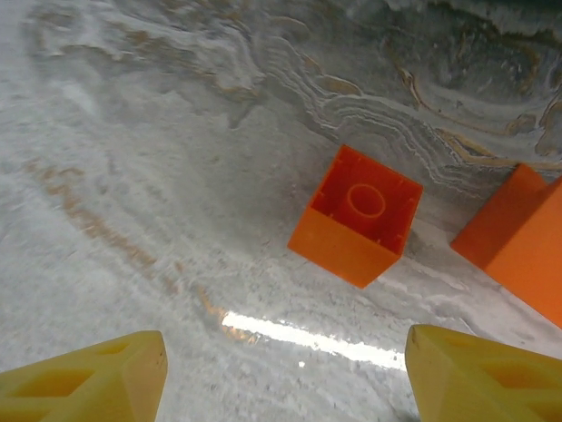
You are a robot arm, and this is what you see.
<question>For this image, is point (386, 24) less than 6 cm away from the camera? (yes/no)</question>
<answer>No</answer>
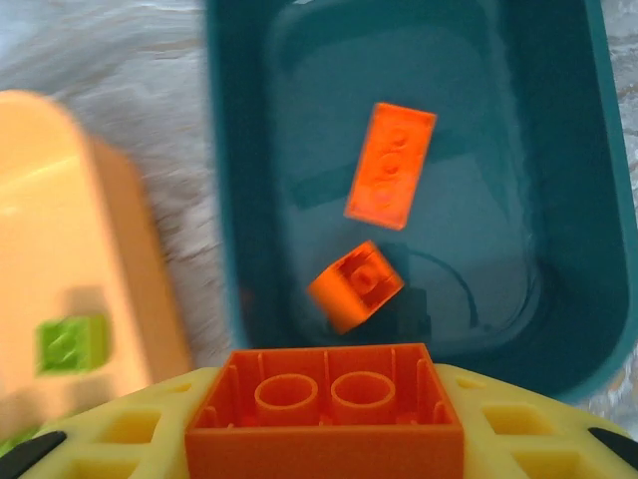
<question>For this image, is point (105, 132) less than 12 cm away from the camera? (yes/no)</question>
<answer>No</answer>
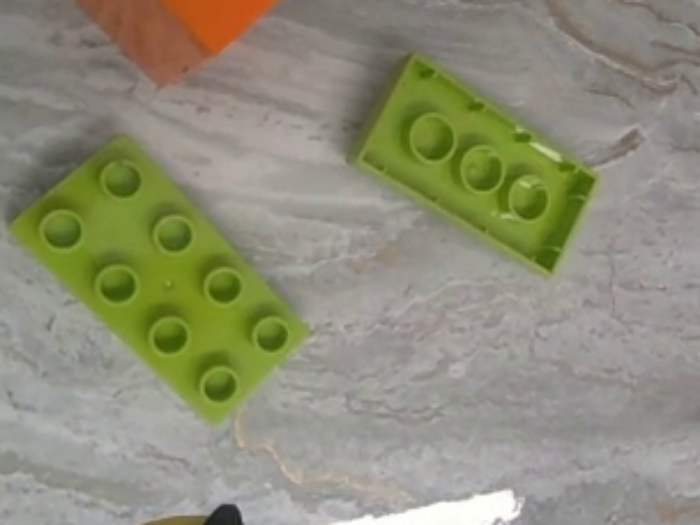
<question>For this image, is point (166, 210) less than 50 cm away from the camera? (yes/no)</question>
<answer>Yes</answer>
